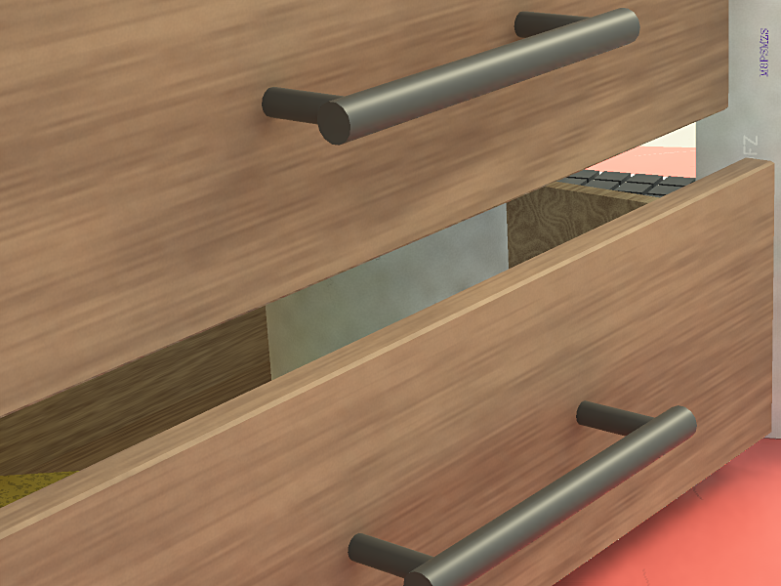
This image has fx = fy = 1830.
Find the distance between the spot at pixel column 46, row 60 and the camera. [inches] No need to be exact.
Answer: About 16 inches.
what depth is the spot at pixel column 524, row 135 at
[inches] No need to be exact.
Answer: About 22 inches.
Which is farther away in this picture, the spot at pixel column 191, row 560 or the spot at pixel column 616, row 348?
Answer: The spot at pixel column 616, row 348.
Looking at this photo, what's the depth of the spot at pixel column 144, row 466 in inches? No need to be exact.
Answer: About 17 inches.
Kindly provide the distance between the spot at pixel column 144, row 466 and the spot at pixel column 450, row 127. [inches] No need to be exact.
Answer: About 6 inches.
